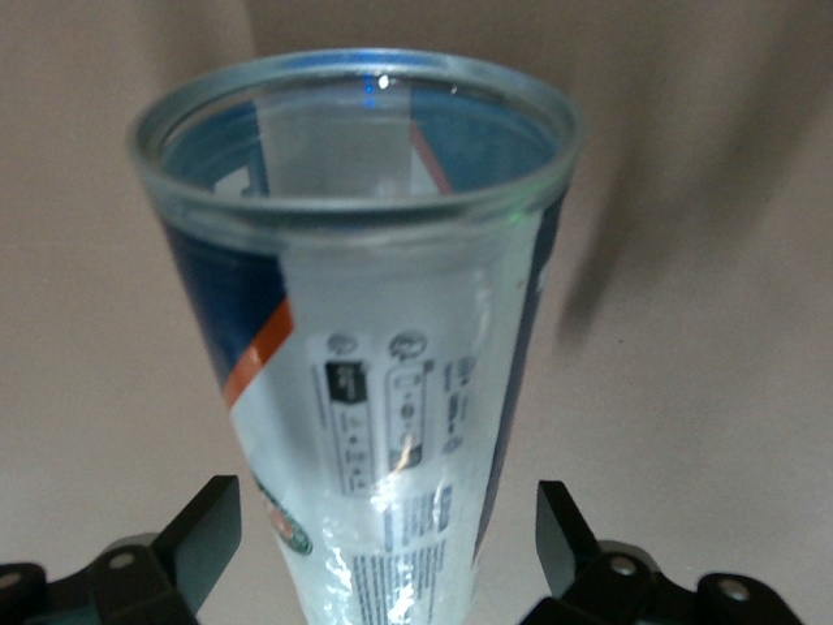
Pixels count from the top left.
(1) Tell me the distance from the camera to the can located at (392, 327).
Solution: about 7.2cm
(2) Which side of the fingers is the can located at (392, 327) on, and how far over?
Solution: 0.6cm to the right
